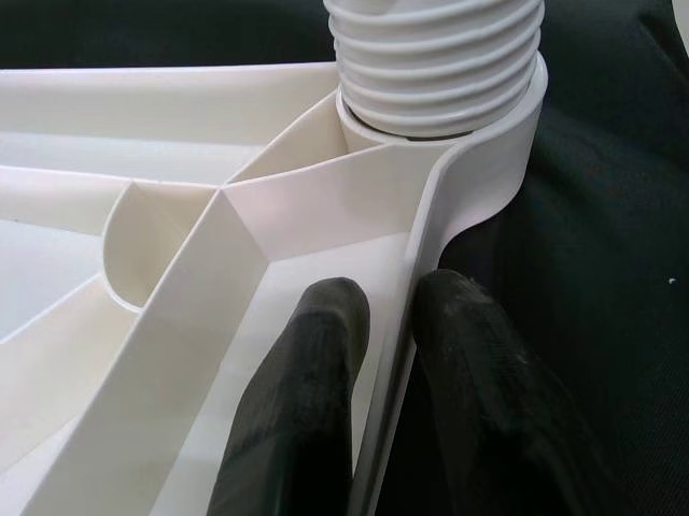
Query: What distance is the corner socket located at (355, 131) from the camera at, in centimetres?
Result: ~13.6 centimetres.
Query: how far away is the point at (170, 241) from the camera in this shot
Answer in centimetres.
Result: ~16.3 centimetres.
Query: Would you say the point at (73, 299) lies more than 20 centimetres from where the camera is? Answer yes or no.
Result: No.
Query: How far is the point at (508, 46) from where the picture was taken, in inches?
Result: ~4.2 inches.
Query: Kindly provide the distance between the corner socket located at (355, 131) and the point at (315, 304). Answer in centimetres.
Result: ~7.5 centimetres.
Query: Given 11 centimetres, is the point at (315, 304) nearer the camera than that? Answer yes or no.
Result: Yes.
